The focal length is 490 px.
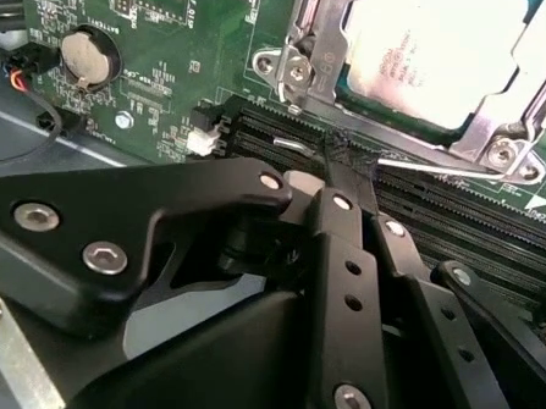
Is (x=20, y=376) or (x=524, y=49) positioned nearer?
(x=20, y=376)

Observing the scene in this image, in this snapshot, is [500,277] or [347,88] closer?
[347,88]

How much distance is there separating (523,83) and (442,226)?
6.1 centimetres

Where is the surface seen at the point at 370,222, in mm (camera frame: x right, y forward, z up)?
(26, 128, -5)

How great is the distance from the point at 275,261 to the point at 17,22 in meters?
0.161

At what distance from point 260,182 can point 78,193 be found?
0.043 m

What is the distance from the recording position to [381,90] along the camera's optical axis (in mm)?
146

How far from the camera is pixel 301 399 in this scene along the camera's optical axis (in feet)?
0.209

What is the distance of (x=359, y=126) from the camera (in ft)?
0.534

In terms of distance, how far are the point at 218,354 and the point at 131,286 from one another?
0.052 ft

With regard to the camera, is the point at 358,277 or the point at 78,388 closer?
the point at 78,388

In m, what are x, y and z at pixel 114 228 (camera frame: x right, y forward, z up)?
(-0.025, 0.079, -0.004)

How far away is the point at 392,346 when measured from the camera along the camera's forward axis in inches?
3.51

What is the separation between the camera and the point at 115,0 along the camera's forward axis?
17.0cm

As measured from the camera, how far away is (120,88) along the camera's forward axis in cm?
19.3

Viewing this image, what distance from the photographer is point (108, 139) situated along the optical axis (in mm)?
211

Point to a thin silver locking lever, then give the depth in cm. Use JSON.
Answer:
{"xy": [439, 165], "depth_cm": 16.2}

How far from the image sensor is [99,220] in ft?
0.260
